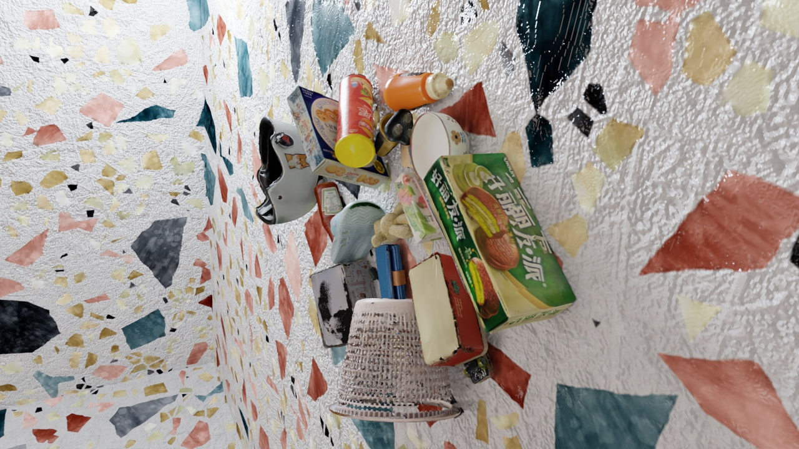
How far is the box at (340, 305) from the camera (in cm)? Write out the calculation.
Edge pixels: (330, 267), (344, 345)
Real size ~ 18.5 cm
Apparent size = sqrt((344 - 330)**2 + (345 - 267)**2) = 79 px
Focal length ~ 570 px
Depth = focal length * real size / apparent size = 570 * 18.5 / 79 = 133.5 cm
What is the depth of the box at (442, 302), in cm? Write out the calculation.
Edge pixels: (425, 259), (460, 364)
Real size ~ 17.5 cm
Apparent size = sqrt((460 - 425)**2 + (364 - 259)**2) = 111 px
Depth = focal length * real size / apparent size = 570 * 17.5 / 111 = 89.9 cm
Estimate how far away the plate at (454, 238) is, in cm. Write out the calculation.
Edge pixels: (428, 189), (474, 294)
Real size ~ 17.0 cm
Apparent size = sqrt((474 - 428)**2 + (294 - 189)**2) = 115 px
Depth = focal length * real size / apparent size = 570 * 17.0 / 115 = 84.3 cm
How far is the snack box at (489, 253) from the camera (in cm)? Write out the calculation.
Edge pixels: (456, 154), (537, 321)
Real size ~ 24.7 cm
Apparent size = sqrt((537 - 456)**2 + (321 - 154)**2) = 186 px
Depth = focal length * real size / apparent size = 570 * 24.7 / 186 = 75.7 cm
